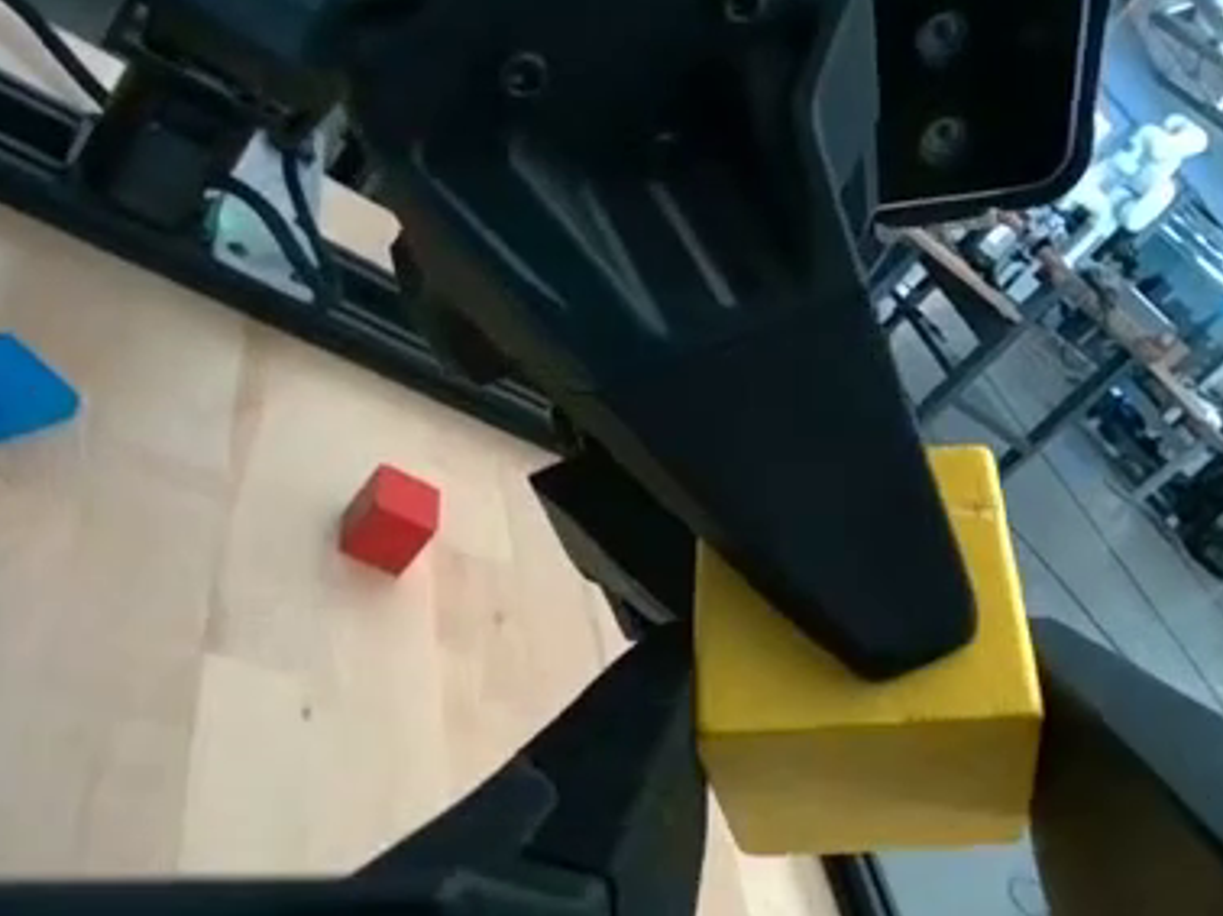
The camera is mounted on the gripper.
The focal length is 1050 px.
Estimate how far from the lens the yellow block near column 859, row 765 is.
[1] 6.3 cm
[2] 19.6 cm
[3] 9.2 cm
[4] 13.5 cm
Answer: 3
For a two-finger grasp, how wide is the red cube?
[1] 6.0 cm
[2] 3.4 cm
Answer: 2
